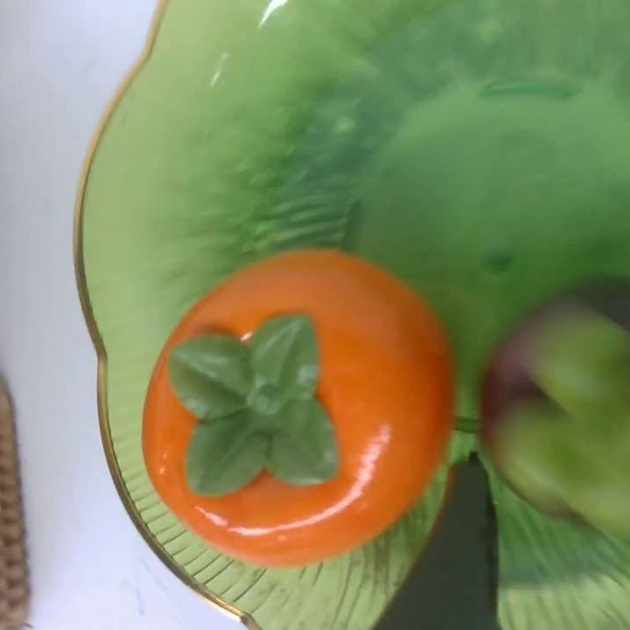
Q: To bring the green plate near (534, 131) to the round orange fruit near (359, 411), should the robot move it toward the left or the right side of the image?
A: left
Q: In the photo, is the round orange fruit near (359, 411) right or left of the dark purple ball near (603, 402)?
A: left
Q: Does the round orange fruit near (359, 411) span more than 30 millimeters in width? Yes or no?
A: yes
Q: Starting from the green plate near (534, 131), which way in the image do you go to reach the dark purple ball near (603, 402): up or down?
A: down
